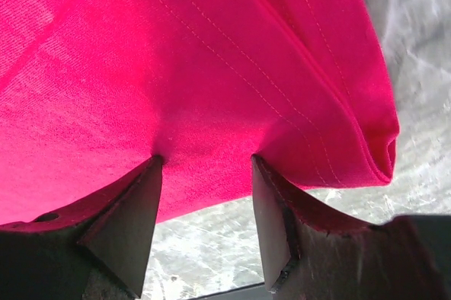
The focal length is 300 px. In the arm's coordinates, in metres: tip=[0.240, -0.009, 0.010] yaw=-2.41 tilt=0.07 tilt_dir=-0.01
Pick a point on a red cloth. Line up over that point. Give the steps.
Red cloth: at (206, 57)
Going straight down, the gripper lands at: (205, 163)
Gap right in the picture ≈ 0.002 m
Gap up in the picture ≈ 0.062 m
Picture right, in the arm's axes = (cos(yaw), sin(yaw)) = (cos(-2.41), sin(-2.41)) = (-0.744, -0.668)
Picture up, in the arm's axes = (-sin(yaw), cos(yaw)) = (0.668, -0.744)
Move = gap right * picture right + gap up * picture up = 0.002 * (-0.744, -0.668) + 0.062 * (0.668, -0.744) = (0.040, -0.047) m
Target = tip + move = (0.240, -0.009) + (0.040, -0.047) = (0.280, -0.056) m
Length of the move = sqrt(0.040^2 + (-0.047)^2) = 0.062 m
Lined up before moving (within 0.02 m)? 0.062 >= 0.02, so no
